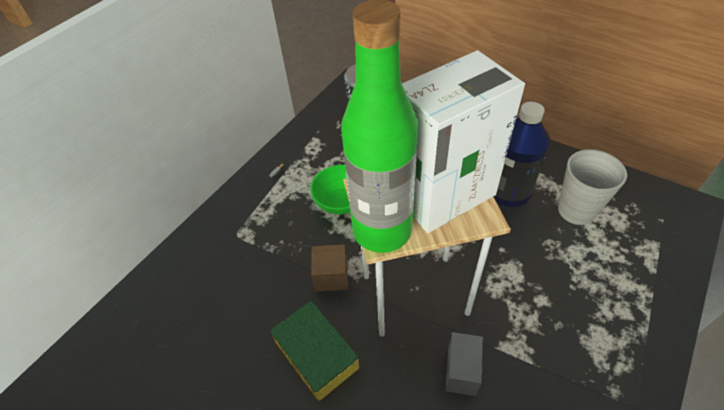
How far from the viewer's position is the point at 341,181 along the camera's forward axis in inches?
30.50

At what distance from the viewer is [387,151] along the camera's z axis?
0.353m

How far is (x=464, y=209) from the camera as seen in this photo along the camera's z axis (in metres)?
0.480

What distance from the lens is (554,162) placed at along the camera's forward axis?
0.794 meters

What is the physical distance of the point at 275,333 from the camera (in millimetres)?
588

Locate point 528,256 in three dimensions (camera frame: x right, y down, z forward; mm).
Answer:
(240, 74, 681)

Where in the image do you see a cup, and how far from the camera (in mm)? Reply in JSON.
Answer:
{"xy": [594, 174], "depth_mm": 702}

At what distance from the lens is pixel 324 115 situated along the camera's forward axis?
89.9 cm

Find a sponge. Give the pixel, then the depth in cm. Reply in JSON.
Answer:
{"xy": [315, 349], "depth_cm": 57.3}

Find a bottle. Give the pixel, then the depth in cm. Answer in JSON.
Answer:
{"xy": [379, 133], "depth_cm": 34.5}

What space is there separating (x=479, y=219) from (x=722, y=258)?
1654 mm

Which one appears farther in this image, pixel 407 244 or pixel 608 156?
pixel 608 156

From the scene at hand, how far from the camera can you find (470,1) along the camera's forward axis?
979 millimetres

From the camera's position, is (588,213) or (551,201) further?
(551,201)

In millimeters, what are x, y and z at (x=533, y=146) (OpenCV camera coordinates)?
(233, -80, 645)

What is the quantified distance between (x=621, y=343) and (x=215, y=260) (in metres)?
0.561

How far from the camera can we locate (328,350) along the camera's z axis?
0.571m

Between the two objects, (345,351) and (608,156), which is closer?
(345,351)

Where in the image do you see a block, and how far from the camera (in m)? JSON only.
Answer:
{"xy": [464, 364], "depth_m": 0.543}

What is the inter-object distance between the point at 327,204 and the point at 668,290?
49.6cm

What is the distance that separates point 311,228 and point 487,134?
0.386 meters
